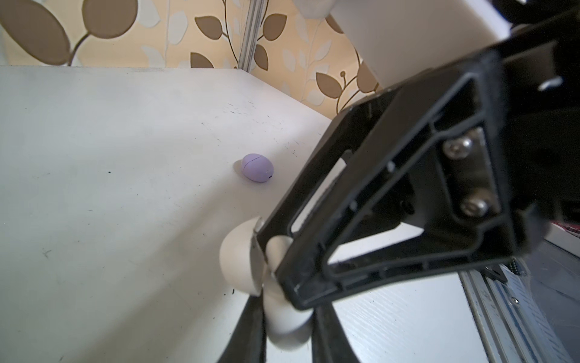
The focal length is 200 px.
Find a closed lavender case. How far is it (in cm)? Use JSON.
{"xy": [257, 167], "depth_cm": 29.2}
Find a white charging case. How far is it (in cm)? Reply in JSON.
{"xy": [287, 324], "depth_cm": 7.3}
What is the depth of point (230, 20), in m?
0.641
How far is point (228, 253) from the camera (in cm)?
8.7
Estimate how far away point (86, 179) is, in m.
0.203
